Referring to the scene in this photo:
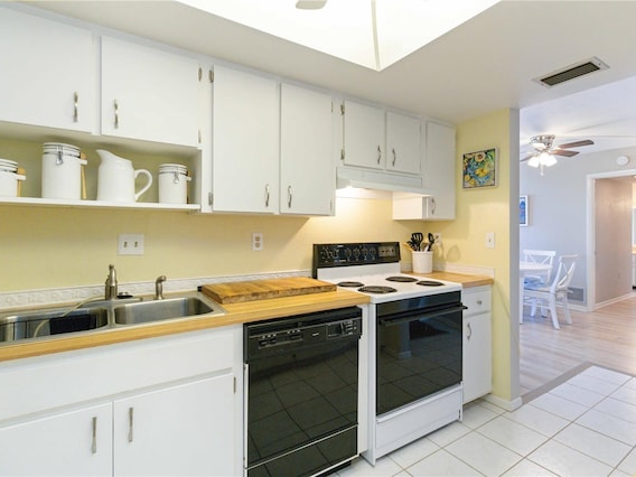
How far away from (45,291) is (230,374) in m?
1.01

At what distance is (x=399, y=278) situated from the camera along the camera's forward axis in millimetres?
2452

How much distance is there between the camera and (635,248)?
720cm

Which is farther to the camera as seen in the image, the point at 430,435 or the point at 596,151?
the point at 596,151

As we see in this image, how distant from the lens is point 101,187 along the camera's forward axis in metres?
1.59

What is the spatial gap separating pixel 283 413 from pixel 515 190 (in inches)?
86.5

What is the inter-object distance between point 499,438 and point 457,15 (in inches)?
93.9

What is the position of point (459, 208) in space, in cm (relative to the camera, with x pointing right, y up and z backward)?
(120, 25, -273)

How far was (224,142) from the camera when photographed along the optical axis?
178cm

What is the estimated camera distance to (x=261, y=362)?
1509 mm

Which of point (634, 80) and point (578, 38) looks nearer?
point (578, 38)

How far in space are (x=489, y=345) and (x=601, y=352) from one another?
200cm

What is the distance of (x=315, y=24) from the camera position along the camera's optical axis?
67.1 inches

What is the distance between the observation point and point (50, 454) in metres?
1.18

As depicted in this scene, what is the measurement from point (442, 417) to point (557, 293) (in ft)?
11.2

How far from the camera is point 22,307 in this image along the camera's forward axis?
5.24 feet

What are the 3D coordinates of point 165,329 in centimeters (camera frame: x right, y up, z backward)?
(-60, -36, -133)

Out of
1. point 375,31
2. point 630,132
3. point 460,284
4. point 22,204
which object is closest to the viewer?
point 22,204

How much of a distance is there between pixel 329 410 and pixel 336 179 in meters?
1.35

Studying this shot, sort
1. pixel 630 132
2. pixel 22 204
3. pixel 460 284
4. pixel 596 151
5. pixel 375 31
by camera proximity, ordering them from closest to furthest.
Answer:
1. pixel 22 204
2. pixel 375 31
3. pixel 460 284
4. pixel 630 132
5. pixel 596 151

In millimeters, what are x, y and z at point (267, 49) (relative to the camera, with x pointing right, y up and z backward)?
(-255, 960, -1687)

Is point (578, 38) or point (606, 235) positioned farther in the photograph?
point (606, 235)

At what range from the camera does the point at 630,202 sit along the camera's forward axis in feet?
20.2
